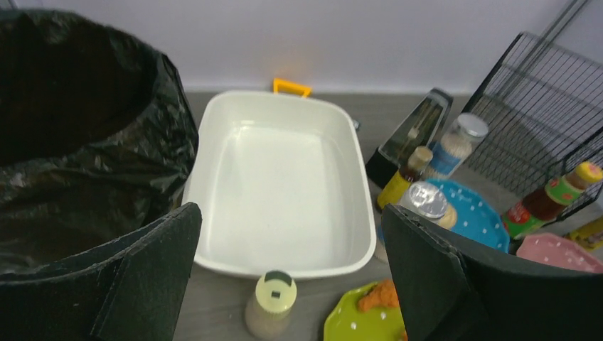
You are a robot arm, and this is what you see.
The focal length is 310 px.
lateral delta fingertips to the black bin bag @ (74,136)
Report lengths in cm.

32.2 cm left

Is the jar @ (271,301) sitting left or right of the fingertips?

Left

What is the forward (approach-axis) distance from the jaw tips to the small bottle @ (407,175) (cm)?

22.6 cm

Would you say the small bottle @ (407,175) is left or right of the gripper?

Right

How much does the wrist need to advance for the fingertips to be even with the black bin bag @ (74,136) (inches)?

9.4 in

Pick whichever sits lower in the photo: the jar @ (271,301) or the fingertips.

The jar @ (271,301)

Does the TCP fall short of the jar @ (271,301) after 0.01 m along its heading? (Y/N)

Y

